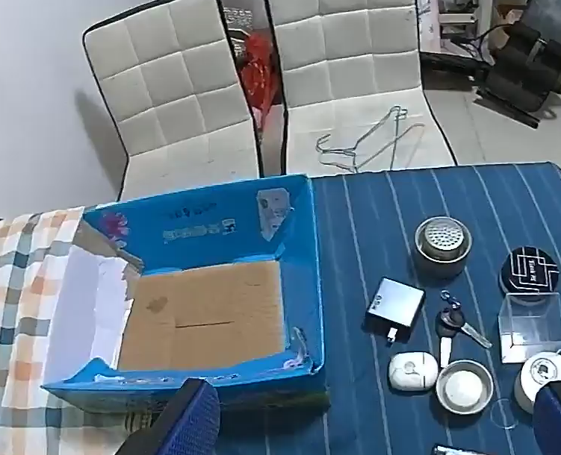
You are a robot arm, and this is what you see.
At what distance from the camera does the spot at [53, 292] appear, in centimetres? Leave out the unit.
69.3
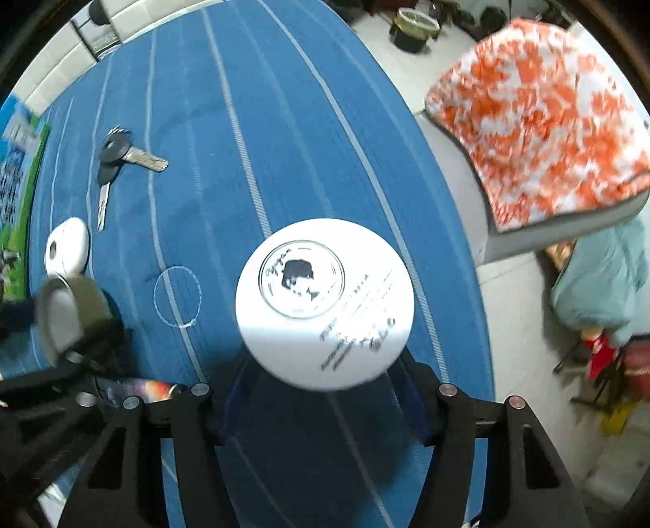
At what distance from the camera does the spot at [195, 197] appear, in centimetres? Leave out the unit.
13.5
